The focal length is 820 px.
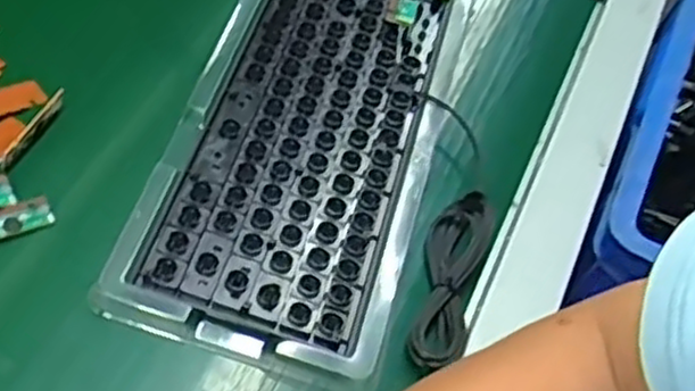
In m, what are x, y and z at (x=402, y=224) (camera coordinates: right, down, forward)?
(0.031, 0.017, 0.488)

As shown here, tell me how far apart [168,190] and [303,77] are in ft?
0.420

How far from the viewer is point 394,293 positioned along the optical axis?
45.3 cm

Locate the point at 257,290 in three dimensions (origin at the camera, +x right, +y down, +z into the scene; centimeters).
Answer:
(-4.9, 5.2, 44.6)

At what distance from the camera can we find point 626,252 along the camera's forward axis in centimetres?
56.2

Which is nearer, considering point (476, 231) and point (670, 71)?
point (476, 231)

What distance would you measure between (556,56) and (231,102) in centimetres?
27.2

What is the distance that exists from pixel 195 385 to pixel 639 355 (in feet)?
0.697

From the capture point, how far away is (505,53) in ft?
2.051

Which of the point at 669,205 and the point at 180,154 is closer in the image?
the point at 180,154

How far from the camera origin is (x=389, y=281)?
46.0 centimetres

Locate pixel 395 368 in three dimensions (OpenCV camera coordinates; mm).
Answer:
(25, 93, 445)

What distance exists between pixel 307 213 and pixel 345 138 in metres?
0.065

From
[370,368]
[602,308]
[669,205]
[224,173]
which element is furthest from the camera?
[669,205]

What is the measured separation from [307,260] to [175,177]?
93mm

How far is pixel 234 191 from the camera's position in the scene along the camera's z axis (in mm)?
481

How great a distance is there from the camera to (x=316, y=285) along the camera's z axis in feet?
1.491

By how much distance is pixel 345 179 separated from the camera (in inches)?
19.78

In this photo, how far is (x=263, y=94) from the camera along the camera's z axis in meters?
0.533

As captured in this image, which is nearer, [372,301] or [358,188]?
[372,301]

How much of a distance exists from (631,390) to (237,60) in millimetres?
325

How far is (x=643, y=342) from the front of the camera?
0.340 meters

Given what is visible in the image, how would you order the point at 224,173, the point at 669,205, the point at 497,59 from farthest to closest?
the point at 669,205 → the point at 497,59 → the point at 224,173
